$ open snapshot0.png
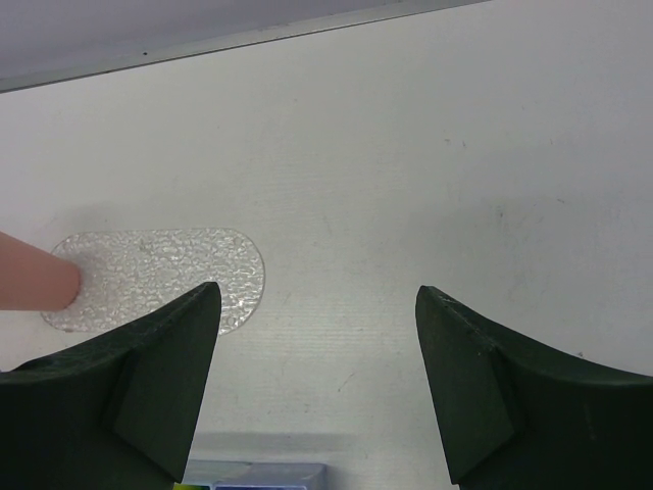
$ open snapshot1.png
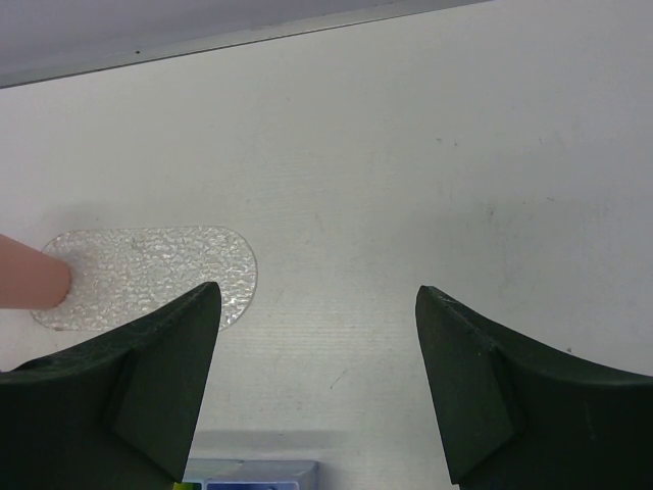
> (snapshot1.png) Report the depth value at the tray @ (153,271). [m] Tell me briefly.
Looks like 0.45 m.
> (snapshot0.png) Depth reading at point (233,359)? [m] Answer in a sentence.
Its depth is about 0.40 m.
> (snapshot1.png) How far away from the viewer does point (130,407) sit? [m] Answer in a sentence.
The camera is 0.08 m from point (130,407).
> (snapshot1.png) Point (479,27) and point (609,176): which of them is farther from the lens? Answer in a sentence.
It would be point (479,27).
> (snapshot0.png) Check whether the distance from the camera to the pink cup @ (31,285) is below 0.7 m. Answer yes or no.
Yes
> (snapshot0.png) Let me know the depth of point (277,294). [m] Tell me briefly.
Somewhere near 0.41 m.
